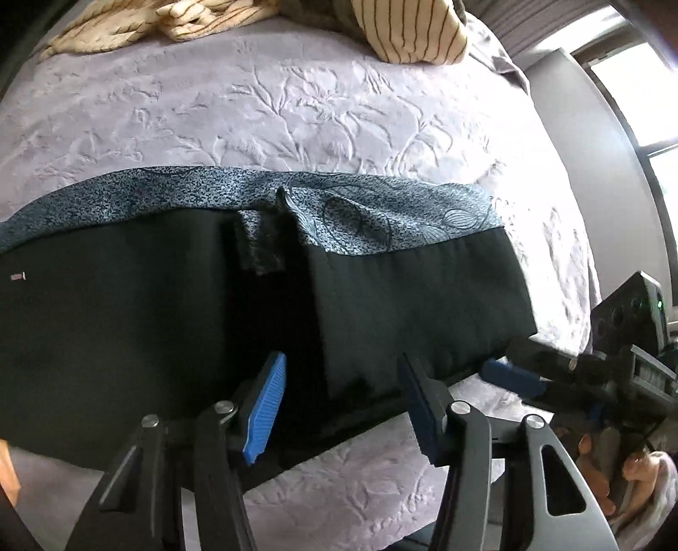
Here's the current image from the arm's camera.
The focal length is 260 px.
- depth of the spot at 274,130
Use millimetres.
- About 181 mm from the camera.
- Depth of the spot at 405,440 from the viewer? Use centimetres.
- It's about 18.5 cm away.
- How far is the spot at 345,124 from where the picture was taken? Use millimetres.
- Maybe 202 mm.
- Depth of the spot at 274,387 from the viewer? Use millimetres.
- About 99 mm.
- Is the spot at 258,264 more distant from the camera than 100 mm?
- yes
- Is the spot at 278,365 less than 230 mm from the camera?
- yes
